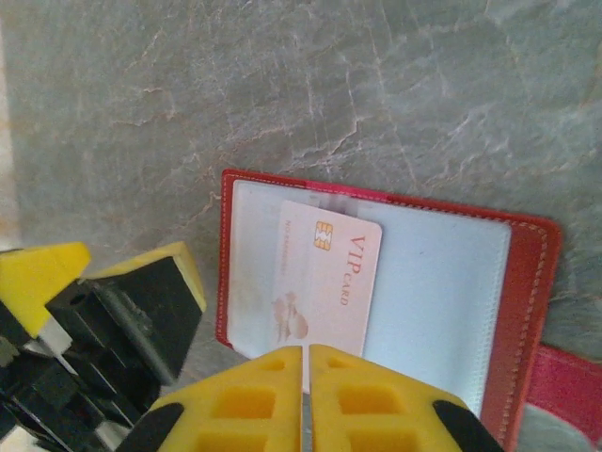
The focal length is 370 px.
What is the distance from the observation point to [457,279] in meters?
0.132

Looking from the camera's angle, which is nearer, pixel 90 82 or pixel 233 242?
pixel 233 242

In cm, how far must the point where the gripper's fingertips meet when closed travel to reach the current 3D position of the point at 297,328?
9.6

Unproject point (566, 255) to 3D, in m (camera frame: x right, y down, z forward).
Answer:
(0.081, 0.010, 0.112)

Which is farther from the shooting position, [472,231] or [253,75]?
[253,75]

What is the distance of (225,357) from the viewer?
0.232m

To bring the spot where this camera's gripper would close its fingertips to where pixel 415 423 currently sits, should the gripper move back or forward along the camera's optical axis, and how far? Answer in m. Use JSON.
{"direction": "back", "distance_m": 0.036}

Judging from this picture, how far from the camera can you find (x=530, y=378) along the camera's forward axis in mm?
120

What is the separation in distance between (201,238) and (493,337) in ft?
0.563

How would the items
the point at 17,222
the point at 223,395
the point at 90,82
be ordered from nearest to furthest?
the point at 223,395, the point at 90,82, the point at 17,222

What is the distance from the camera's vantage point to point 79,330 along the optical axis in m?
0.139

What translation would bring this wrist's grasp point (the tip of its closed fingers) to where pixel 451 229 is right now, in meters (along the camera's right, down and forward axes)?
(0.053, -0.033, 0.039)

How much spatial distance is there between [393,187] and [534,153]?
0.162 ft

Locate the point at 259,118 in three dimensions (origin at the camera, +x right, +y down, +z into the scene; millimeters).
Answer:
(-24, -54, 190)

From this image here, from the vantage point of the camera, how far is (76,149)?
1.150 ft

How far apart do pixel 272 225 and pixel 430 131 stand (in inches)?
3.62

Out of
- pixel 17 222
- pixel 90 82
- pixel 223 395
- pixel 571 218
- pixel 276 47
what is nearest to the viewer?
pixel 223 395

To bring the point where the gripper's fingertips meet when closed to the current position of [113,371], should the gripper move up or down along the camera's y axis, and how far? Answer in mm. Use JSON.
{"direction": "down", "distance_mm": 24}

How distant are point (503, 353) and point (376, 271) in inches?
2.13

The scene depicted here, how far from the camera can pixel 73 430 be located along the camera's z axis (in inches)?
5.78

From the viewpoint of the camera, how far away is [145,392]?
15.8 cm

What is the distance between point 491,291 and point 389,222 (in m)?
0.044

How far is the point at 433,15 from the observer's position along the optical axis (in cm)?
13.0

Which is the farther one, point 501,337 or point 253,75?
point 253,75

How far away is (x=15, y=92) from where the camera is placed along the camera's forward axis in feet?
1.499

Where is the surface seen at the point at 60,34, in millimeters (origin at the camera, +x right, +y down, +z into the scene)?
(-232, -179, 346)
